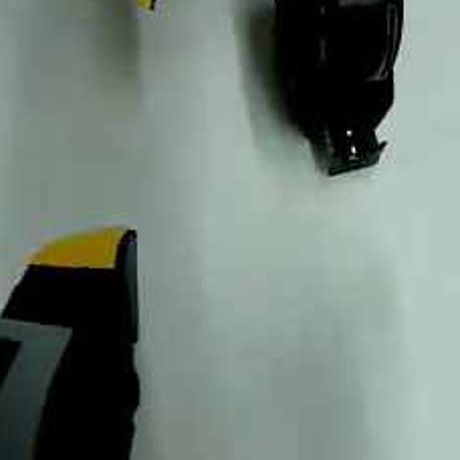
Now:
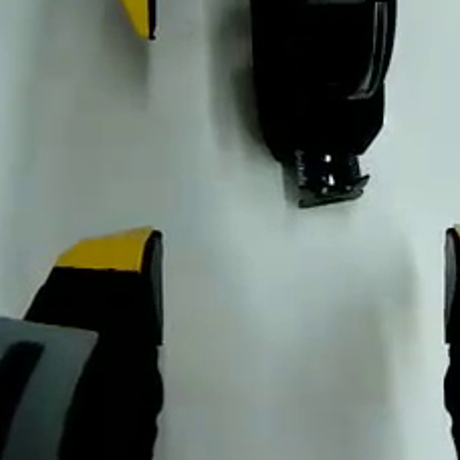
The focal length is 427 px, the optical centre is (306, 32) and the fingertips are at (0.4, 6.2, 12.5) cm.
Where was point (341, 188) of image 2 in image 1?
[364, 155]
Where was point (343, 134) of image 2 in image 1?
[362, 110]
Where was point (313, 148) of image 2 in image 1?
[336, 124]
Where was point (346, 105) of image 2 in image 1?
[364, 86]
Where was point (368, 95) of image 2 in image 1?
[382, 77]
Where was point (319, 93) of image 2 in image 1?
[343, 77]
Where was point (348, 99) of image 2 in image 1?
[366, 81]
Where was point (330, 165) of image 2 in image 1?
[351, 138]
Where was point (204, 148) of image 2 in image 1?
[213, 142]
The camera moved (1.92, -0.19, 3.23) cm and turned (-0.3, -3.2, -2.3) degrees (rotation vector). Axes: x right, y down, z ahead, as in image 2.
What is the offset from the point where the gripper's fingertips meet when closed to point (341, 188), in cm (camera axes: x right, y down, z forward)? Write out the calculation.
In image 1: (364, 155)
Lens distortion: small
Without the rotation = (364, 155) rotated by (0.3, 3.2, 2.3) degrees = (383, 156)
Shift in x = 383 - 341 = 42 px
Pixels from centre = 383 - 306 = 77 px
Depth = (focal length × move right - pixels from centre × move ahead) / shift = (427 × 1.92 - 77 × 3.23) / 42 = (819.84 - 248.71) / 42 = 571.13 / 42 = 13.6 cm
Right of the camera ≈ 1.2 cm
Down from the camera ≈ 5.2 cm
From the fingertips = (right, down, depth) - fingertips = (1.2, 5.2, 13.6) - (0.4, 6.2, 12.5) = (0.8, -1.0, 1.1) cm
Between the fingers? maybe
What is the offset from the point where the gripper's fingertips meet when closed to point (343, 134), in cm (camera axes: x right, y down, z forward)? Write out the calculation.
In image 1: (362, 110)
Lens distortion: small
Without the rotation = (362, 110) rotated by (0.3, 3.2, 2.3) degrees = (383, 111)
Shift in x = 383 - 343 = 40 px
Pixels from centre = 383 - 306 = 77 px
Depth = (focal length × move right - pixels from centre × move ahead) / shift = (427 × 1.92 - 77 × 3.23) / 40 = (819.84 - 248.71) / 40 = 571.13 / 40 = 14.3 cm
Right of the camera = (x - centre x) × depth / focal length = (343 - 306) × 14.3 / 427 = 1.2 cm
Down from the camera = (y - centre y) × depth / focal length = (134 - 32) × 14.3 / 427 = 3.4 cm
From the fingertips = (right, down, depth) - fingertips = (1.2, 3.4, 14.3) - (0.4, 6.2, 12.5) = (0.8, -2.8, 1.8) cm
Between the fingers? no
